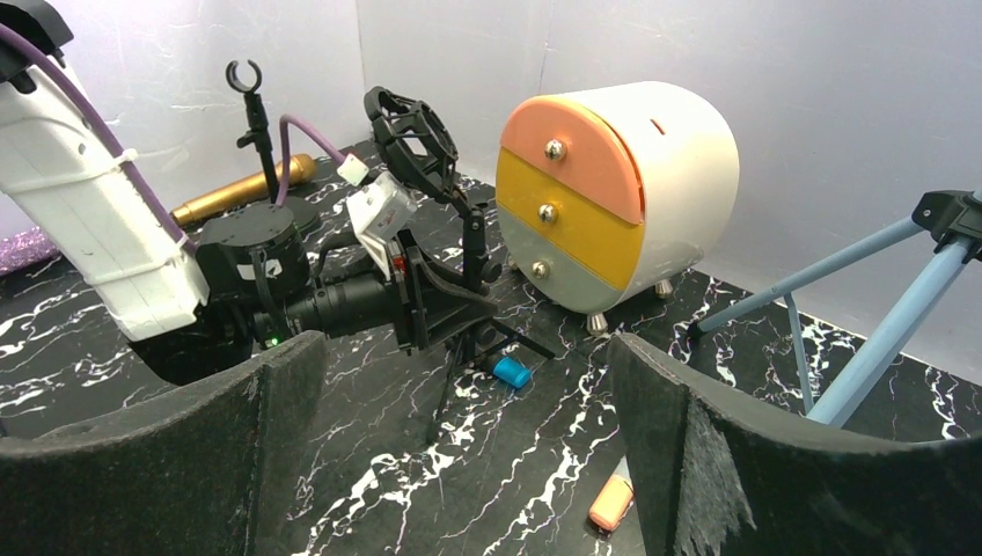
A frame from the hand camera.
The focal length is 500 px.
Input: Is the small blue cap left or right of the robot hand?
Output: right
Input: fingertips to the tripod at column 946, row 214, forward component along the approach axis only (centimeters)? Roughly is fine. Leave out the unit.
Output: 14
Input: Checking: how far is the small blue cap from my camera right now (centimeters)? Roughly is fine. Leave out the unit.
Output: 53
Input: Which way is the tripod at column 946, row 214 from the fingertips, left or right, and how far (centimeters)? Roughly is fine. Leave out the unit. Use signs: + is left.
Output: -29
